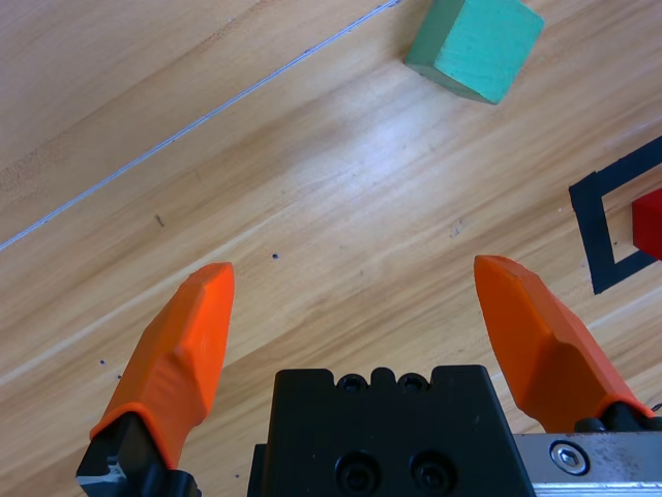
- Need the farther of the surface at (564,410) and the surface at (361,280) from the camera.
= surface at (361,280)
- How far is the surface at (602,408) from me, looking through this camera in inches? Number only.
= 3
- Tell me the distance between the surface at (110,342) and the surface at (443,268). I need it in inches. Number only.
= 9
